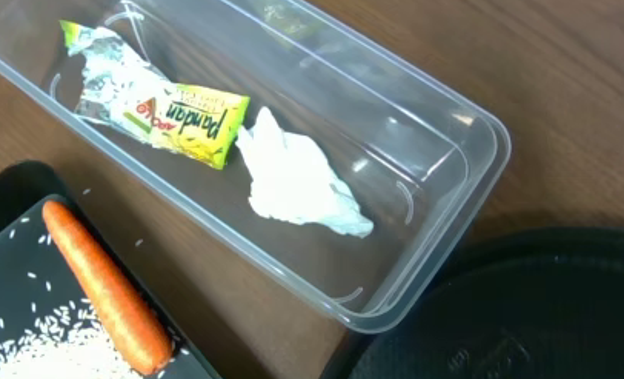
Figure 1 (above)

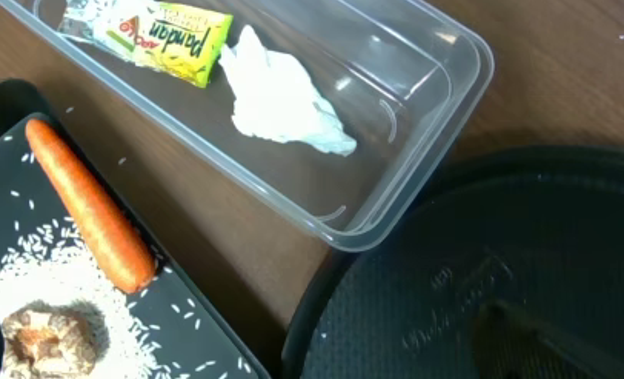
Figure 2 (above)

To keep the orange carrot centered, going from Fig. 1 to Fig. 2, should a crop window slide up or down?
up

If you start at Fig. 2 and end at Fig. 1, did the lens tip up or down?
up

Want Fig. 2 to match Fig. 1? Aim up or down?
up

